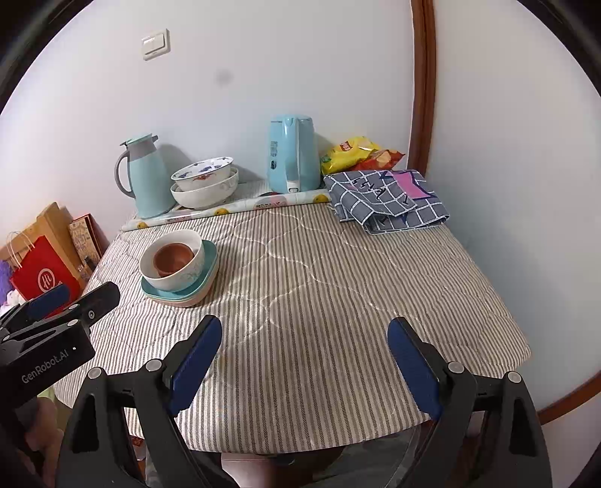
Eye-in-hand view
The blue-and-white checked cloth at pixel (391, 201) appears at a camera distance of 502 millimeters.
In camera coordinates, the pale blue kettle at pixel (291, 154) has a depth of 469 millimeters.
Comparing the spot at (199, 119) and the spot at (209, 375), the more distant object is the spot at (199, 119).
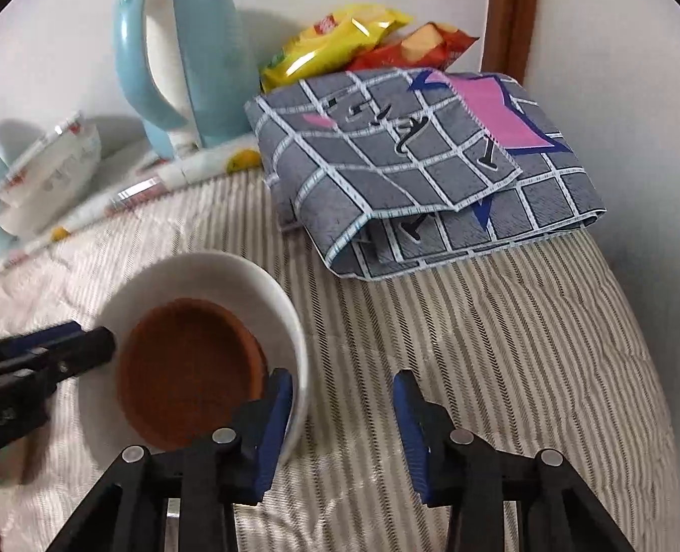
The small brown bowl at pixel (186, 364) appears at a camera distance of 122 millimeters.
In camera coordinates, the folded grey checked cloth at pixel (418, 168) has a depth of 207 millimeters.
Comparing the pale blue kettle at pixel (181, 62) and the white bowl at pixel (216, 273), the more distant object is the pale blue kettle.
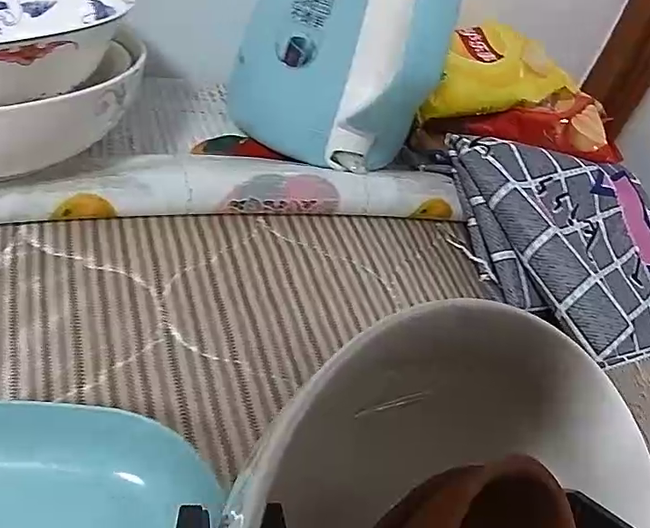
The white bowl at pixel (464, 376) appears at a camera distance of 132 millimeters.
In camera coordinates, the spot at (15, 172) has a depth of 278 millimeters.
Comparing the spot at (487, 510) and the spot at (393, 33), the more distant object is the spot at (393, 33).
